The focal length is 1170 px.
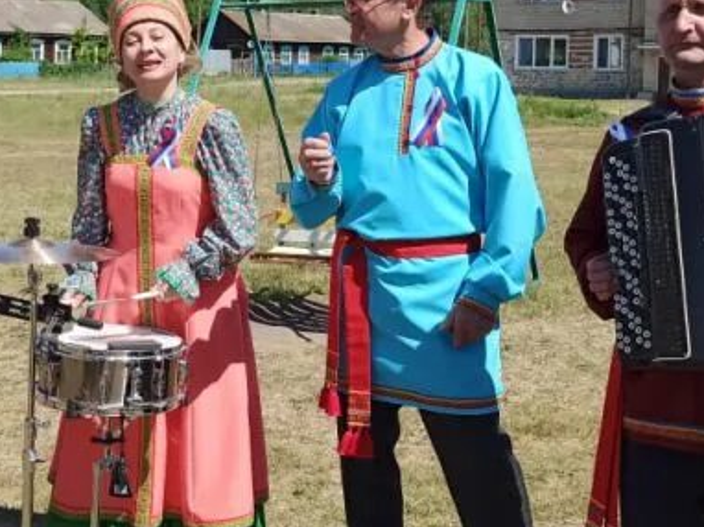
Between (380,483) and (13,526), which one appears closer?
(380,483)

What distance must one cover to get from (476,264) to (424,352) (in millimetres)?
316

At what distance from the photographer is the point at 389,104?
370 centimetres

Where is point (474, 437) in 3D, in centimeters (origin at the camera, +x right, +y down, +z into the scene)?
(36, 52, 369)

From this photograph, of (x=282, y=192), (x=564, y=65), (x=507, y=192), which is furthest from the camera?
(x=564, y=65)

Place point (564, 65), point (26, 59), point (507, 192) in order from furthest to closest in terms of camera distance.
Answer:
point (26, 59) > point (564, 65) > point (507, 192)

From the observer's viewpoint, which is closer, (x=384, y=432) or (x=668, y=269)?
(x=668, y=269)

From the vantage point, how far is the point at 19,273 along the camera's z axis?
10.6 meters

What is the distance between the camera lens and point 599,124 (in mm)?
29932

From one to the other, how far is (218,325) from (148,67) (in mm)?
916

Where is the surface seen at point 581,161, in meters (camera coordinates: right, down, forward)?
(3.84, -1.78, 20.73)

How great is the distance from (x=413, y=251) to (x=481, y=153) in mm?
361

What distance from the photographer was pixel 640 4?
42.6 m

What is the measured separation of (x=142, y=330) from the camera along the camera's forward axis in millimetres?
3700

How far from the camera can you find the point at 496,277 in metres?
3.52

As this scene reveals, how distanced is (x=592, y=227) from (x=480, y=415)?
0.81 meters

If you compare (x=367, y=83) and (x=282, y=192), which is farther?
(x=282, y=192)

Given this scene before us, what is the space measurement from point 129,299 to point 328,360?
667 millimetres

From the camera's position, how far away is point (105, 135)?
403 cm

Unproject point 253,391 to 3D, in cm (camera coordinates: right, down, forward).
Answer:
(-36, 46, 426)

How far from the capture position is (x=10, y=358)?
754cm

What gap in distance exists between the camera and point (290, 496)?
5473 mm

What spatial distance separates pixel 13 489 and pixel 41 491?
0.65ft
